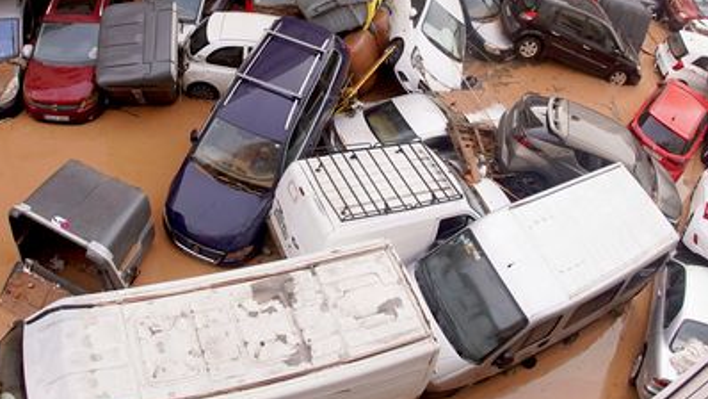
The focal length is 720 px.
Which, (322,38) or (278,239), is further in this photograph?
(322,38)

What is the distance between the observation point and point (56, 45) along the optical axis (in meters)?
10.8

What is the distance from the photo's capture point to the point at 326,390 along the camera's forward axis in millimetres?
6603

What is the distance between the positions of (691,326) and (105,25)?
910 centimetres

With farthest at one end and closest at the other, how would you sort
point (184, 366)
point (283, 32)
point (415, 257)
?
point (283, 32)
point (415, 257)
point (184, 366)

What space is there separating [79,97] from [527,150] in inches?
264

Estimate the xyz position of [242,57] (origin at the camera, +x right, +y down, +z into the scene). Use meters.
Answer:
(-1.75, -2.23, 11.01)

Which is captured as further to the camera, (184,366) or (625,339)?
(625,339)

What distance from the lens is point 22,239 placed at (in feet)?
27.3

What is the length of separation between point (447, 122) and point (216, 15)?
13.6ft

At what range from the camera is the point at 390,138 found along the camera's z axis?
10486mm

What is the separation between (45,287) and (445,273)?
183 inches

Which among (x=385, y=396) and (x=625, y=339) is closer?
(x=385, y=396)

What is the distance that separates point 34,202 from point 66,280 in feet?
3.28

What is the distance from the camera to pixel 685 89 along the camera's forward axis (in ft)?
42.9

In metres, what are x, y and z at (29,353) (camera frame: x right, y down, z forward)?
(-3.02, 1.42, 6.61)

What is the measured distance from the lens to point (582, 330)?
9.44 metres

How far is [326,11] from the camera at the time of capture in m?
11.7

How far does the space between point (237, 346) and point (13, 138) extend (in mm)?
5953

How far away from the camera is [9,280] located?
8.30m

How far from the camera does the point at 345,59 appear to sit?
35.8 feet

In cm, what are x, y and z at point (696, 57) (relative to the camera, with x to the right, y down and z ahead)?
(712, -298, 1519)

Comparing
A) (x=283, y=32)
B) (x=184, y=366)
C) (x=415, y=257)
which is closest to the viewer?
(x=184, y=366)
